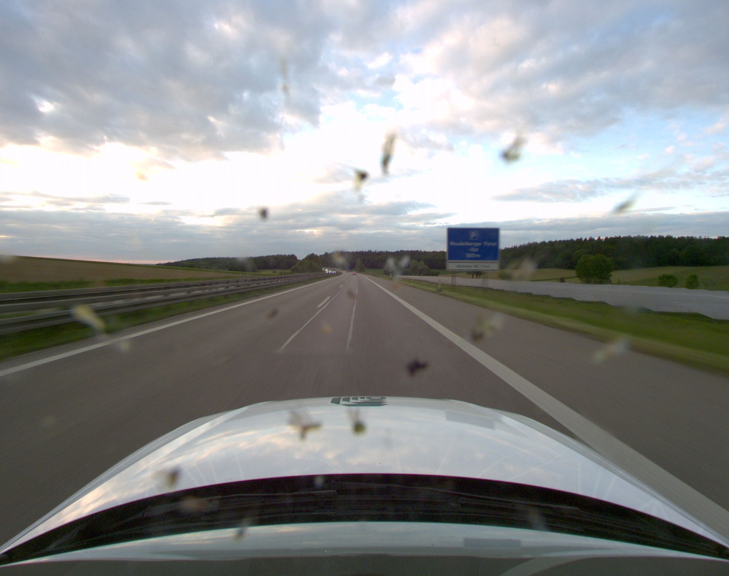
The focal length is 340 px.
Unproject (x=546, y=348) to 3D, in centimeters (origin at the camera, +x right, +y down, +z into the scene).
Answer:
(341, 111, 653)

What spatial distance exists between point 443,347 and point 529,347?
1615mm

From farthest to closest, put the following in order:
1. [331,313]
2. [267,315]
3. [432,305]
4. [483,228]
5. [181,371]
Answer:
[483,228] > [432,305] > [331,313] > [267,315] > [181,371]

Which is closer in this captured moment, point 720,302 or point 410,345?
point 410,345

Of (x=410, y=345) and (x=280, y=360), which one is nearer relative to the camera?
(x=280, y=360)

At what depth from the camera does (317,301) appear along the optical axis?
56.5 feet

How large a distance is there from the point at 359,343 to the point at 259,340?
2279 mm

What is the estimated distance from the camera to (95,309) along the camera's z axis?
8787 millimetres

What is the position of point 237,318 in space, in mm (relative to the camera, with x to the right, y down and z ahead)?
(-4159, 986, 11010)

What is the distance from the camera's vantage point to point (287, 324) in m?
9.88

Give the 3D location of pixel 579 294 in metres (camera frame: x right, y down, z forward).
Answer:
(49.61, 1.33, 79.85)

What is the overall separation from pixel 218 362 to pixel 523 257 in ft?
79.3

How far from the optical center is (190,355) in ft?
20.3

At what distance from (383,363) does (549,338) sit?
4.16m

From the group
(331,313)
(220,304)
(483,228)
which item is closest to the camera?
(331,313)

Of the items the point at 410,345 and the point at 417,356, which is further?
the point at 410,345

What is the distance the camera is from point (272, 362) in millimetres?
5727

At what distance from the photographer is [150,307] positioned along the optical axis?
11.1 metres

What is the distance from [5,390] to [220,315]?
7.74 meters

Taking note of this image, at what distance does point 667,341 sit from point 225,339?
9167 mm

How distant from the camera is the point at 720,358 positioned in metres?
5.64

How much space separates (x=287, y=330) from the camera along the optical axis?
8811mm

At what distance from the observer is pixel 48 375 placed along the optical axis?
201 inches
